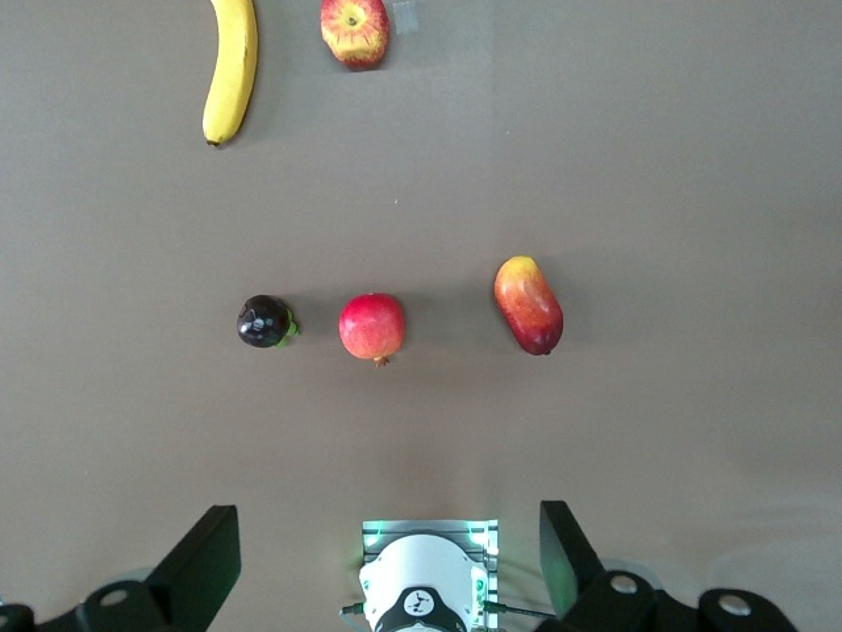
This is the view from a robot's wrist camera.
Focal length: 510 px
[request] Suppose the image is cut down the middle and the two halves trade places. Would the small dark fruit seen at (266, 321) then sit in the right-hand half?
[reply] yes
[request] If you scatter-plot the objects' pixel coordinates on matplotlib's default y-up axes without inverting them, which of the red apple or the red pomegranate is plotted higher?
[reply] the red pomegranate
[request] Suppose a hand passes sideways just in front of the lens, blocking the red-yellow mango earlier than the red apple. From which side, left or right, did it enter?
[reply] right
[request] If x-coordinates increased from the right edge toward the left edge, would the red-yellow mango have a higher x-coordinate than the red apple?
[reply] no
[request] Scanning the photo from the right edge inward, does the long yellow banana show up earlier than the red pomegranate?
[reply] no
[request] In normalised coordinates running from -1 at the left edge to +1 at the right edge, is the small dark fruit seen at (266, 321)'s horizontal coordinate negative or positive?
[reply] negative
